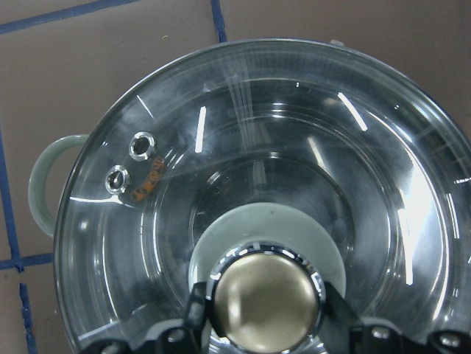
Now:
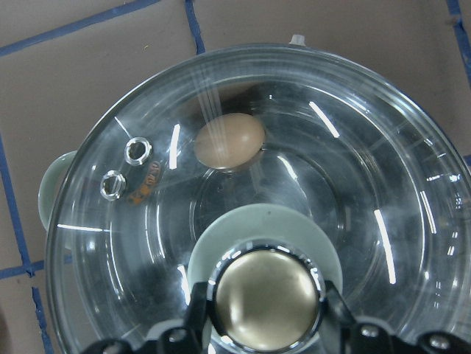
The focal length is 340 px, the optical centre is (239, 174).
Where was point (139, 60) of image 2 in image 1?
[156, 51]
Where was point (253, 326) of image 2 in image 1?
moved
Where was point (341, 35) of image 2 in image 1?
[375, 43]
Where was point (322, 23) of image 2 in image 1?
[356, 29]
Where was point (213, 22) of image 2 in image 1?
[239, 17]
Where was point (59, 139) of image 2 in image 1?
[63, 127]
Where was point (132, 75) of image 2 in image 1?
[147, 66]
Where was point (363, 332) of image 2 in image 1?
on the gripper
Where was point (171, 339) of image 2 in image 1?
on the gripper
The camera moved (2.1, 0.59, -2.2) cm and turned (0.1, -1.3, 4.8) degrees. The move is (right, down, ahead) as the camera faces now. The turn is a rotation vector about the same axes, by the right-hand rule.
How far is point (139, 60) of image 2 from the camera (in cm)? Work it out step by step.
In image 1: (156, 51)
Lens distortion: small
Corrected for the turn = (156, 51) rotated by (-0.1, 1.3, -4.8) degrees = (154, 59)
Parallax in x = 154 − 139 = 15 px
Pixels from centre = 154 − 239 = -85 px
Depth = (focal length × move right − pixels from centre × move ahead) / parallax = (340 × 2.1 − (-85) × (-2.2)) / 15 = (714 − 187) / 15 = 527 / 15 = 35.1 cm
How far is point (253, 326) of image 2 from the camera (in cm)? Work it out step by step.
In image 1: it moved, so can't triangulate
Depth ≈ 13.8 cm
